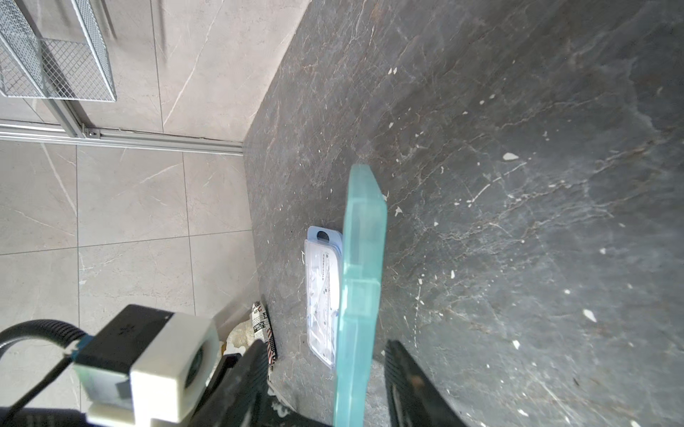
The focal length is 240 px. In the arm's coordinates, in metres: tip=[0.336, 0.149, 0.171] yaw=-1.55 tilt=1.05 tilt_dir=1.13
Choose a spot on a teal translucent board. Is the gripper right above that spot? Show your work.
Teal translucent board: pixel (362, 338)
Where the gripper would land: (374, 332)
Offset right in the picture ≈ -0.006 m
Offset up in the picture ≈ -0.005 m
Picture right, in the arm's axes = (cos(yaw), sin(yaw)) = (cos(-1.55), sin(-1.55)) = (0.021, -1.000)
Picture up, in the arm's axes = (-sin(yaw), cos(yaw)) = (1.000, 0.021)
Move = offset right × picture right + offset up × picture up = -0.006 × (0.021, -1.000) + (-0.005) × (1.000, 0.021) = (-0.005, 0.006) m
Goal = tip + move = (0.336, 0.149) + (-0.005, 0.006) = (0.331, 0.155) m
Distance to move = √((-0.005)² + 0.006²) = 0.008 m
Lined up (within 0.02 m)? 0.008 < 0.02, so yes
